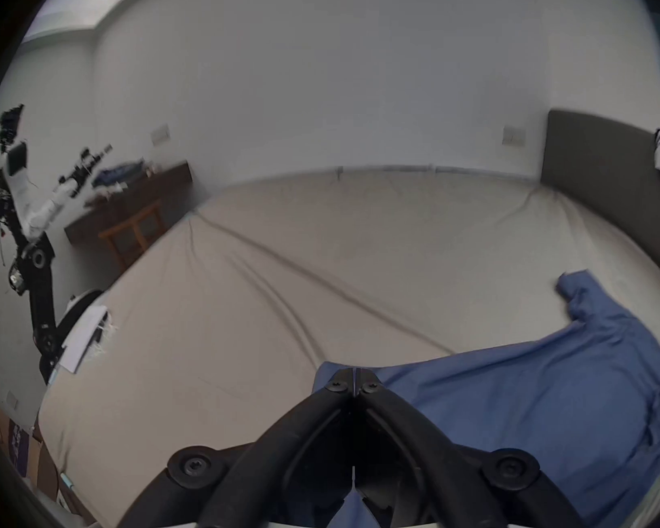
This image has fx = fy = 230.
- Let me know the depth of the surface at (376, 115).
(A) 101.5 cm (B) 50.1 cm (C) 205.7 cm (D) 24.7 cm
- (A)
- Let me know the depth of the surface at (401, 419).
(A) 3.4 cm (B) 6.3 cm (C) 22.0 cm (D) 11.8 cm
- (B)
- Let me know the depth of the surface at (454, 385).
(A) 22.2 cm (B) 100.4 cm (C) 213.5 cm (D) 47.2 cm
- (A)
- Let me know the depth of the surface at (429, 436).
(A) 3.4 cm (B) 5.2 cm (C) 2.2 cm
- (B)
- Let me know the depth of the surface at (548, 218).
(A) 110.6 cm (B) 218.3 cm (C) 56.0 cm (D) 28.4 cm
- (C)
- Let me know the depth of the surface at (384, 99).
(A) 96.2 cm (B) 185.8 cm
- (A)
